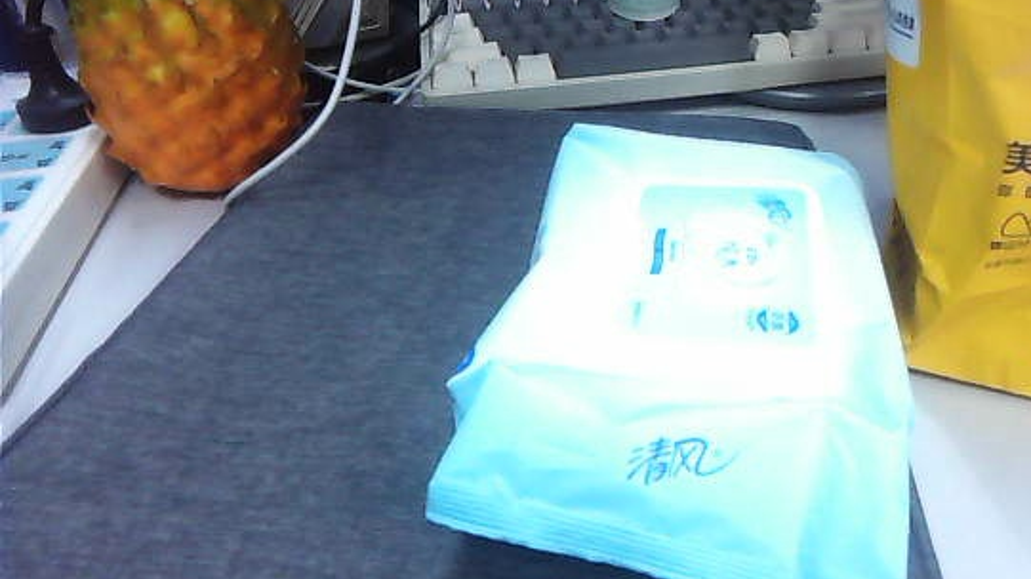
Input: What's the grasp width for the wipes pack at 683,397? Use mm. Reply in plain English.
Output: Looks like 116 millimeters.
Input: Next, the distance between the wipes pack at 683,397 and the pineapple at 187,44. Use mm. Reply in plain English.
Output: Approximately 305 millimeters.
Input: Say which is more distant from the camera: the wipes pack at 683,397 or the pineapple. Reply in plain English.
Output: I think the pineapple.
